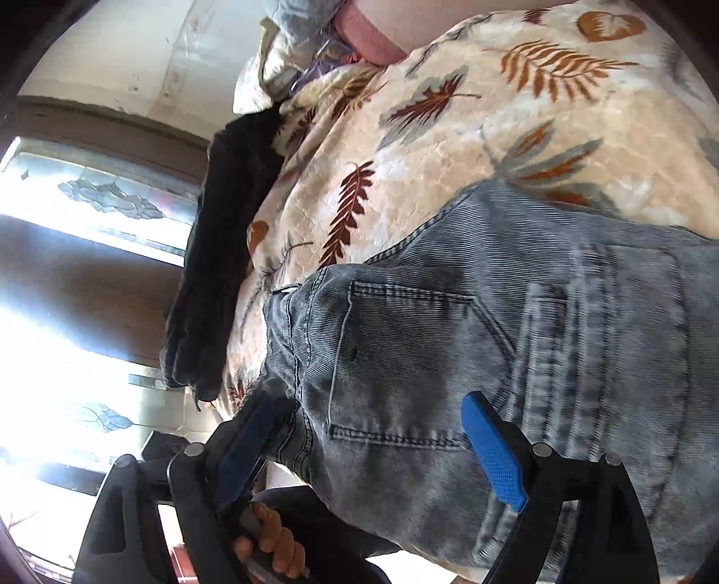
What's the camera depth reading for pixel column 195, row 267?
461 millimetres
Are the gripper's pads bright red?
No, they're blue.
Estimate the depth separation of the spot at pixel column 517, row 323 relative to pixel column 571, row 403.
39 millimetres
What depth does the camera see pixel column 477, row 464 at?
138 millimetres
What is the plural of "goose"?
Geese
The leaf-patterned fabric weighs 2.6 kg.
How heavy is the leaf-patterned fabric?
2.6 kg
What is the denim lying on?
The denim is lying on a cream fabric with a leaf pattern.
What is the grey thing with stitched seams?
It is a denim garment.
Pixel column 332, row 328 vs pixel column 391, row 391, which is nearer the lens?
Pixel column 391, row 391
